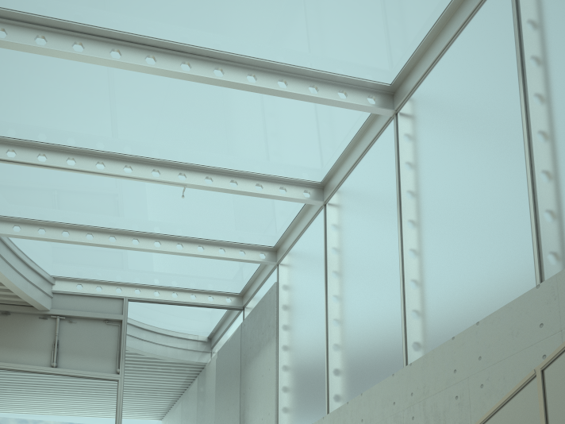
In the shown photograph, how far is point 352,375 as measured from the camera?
685 cm

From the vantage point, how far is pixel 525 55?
17.6 ft

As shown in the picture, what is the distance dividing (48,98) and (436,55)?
356 centimetres

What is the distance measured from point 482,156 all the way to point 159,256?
18.6 feet

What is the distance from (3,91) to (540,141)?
477 centimetres

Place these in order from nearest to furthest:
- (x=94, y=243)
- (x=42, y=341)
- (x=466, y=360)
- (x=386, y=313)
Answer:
1. (x=466, y=360)
2. (x=386, y=313)
3. (x=94, y=243)
4. (x=42, y=341)

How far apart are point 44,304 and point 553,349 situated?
7.91 metres

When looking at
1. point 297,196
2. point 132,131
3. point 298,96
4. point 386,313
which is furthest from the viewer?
point 297,196

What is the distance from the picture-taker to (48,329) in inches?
399

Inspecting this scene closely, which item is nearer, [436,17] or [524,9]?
[524,9]

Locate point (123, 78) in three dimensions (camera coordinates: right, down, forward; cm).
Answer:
(-146, -115, 687)

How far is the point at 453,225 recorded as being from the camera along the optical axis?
5.70 metres

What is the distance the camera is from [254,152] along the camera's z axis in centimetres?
799

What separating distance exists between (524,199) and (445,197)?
41.5 inches

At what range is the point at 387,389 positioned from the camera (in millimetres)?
6012

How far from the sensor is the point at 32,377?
9.63 m

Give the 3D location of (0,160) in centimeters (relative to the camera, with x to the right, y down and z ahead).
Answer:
(-291, -51, 743)

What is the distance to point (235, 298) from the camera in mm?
11407

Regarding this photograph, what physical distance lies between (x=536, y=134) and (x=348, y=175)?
10.5ft

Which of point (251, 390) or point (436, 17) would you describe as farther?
point (251, 390)

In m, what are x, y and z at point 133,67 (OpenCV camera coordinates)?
(-1.27, -1.16, 6.41)

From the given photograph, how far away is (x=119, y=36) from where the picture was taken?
642 cm

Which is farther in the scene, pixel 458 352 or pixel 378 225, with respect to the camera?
pixel 378 225
